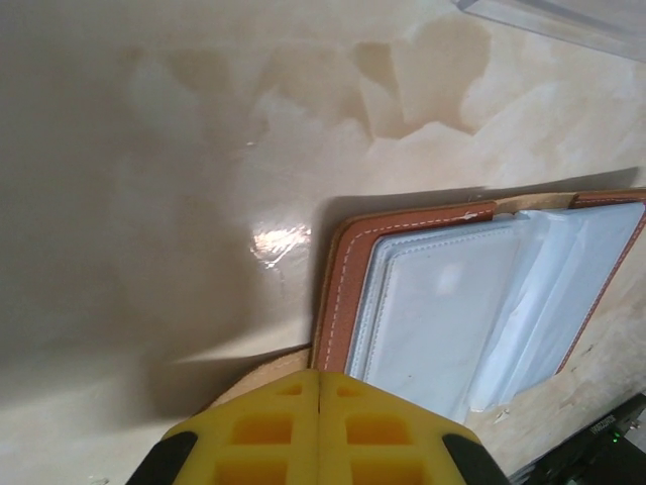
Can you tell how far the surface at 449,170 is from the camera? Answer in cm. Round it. 11
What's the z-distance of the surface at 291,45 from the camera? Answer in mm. 73
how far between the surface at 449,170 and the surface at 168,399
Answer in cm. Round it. 10
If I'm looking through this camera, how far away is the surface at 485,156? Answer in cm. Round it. 11
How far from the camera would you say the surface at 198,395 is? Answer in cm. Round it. 10
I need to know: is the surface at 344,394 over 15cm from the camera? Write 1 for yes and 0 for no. 0
